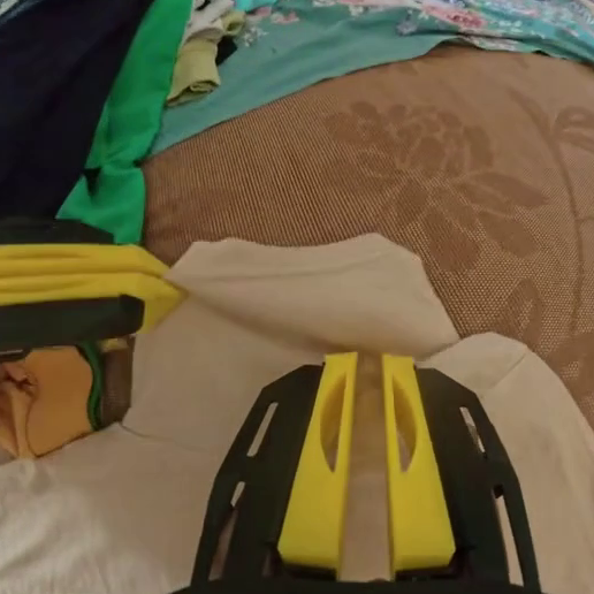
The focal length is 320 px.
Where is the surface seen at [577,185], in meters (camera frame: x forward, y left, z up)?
(0.257, -0.289, 0.139)

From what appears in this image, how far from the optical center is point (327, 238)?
259mm

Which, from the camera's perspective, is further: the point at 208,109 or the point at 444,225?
the point at 208,109

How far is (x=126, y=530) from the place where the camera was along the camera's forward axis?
176 millimetres

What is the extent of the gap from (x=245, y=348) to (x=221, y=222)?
4.73 inches

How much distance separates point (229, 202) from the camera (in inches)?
11.59

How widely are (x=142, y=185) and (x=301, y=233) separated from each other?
0.172m

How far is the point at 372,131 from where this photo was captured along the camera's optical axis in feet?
1.028

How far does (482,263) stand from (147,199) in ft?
1.040

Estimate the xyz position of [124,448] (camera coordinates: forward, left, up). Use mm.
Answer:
(206, 131, -102)

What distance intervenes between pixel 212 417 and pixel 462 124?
37.5cm

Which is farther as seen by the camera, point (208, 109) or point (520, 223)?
point (208, 109)

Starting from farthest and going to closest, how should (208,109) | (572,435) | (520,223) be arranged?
(208,109) → (520,223) → (572,435)

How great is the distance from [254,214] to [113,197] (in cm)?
14.4

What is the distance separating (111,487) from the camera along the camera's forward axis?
19.2 centimetres

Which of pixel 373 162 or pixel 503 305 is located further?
pixel 373 162

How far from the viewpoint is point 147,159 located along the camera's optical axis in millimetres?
345

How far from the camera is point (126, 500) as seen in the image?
0.187m

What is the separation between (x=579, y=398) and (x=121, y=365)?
354 mm

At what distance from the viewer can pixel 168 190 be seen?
31.6 centimetres

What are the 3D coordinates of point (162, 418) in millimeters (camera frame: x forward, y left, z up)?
(214, 99, -82)

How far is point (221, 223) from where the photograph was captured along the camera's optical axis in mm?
284

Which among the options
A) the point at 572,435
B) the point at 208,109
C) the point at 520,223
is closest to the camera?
the point at 572,435
